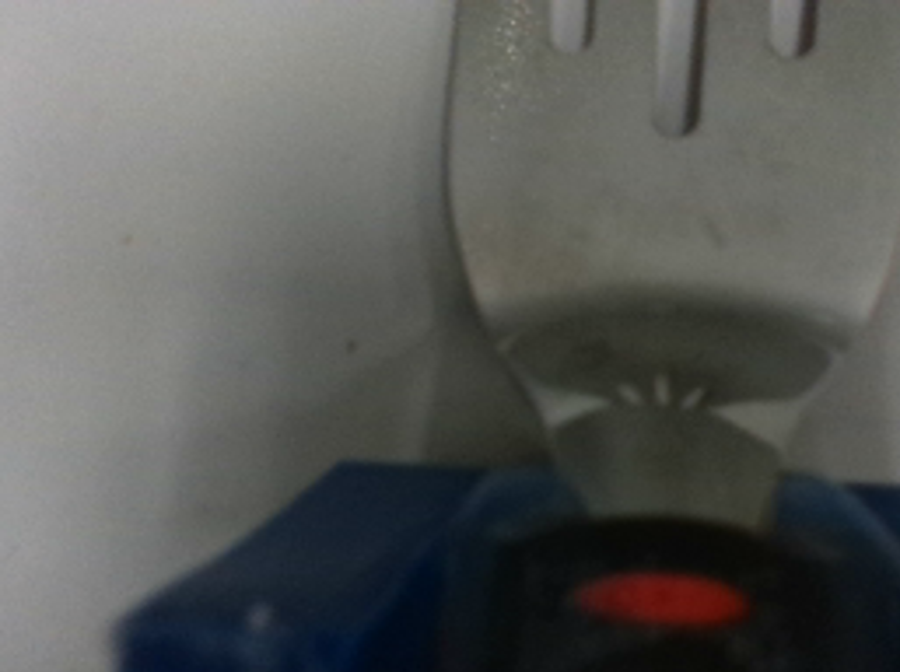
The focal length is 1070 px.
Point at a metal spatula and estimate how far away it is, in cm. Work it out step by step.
Position in the image: (677, 169)
Edges: (467, 262), (887, 262)
Size in pixels = 887 - 467 = 420 px
Physical size ~ 3.6 cm
Distance = focal length * physical size / size in pixels = 1070 * 3.6 / 420 = 9.2 cm
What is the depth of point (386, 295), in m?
0.100
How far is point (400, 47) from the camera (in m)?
0.105
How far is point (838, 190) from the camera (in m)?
0.093
